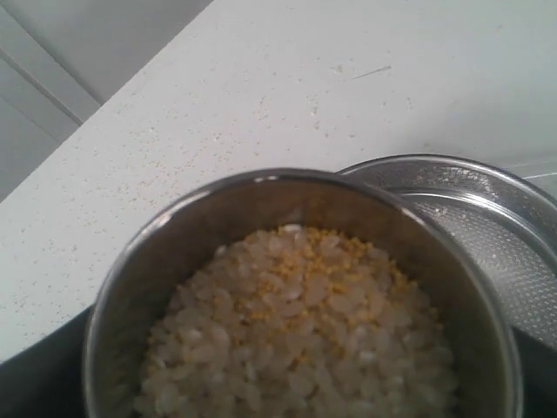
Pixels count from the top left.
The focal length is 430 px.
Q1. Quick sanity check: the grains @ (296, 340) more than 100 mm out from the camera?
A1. No

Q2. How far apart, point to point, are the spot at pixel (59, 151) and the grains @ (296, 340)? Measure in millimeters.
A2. Around 505 mm

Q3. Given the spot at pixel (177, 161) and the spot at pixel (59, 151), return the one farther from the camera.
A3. The spot at pixel (59, 151)

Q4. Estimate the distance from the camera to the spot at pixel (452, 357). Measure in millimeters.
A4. Around 80 mm

